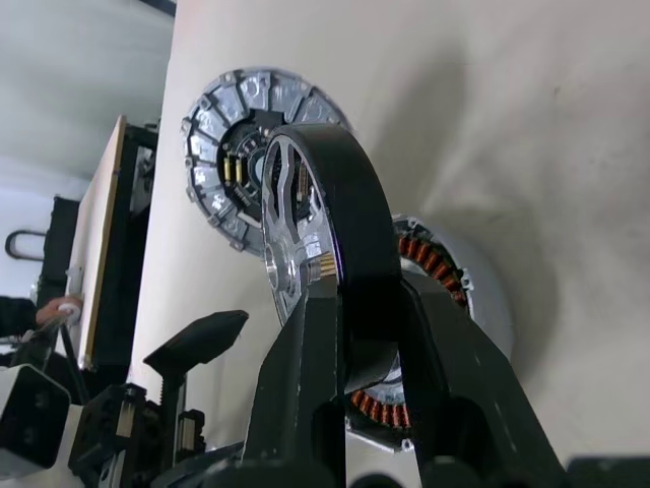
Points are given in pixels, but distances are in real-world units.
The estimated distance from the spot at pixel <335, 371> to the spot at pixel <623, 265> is 10 centimeters.
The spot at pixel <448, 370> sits 6 centimeters from the camera.
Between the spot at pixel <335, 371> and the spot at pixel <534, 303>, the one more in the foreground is the spot at pixel <335, 371>.
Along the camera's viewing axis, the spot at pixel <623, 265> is 12 centimeters out.
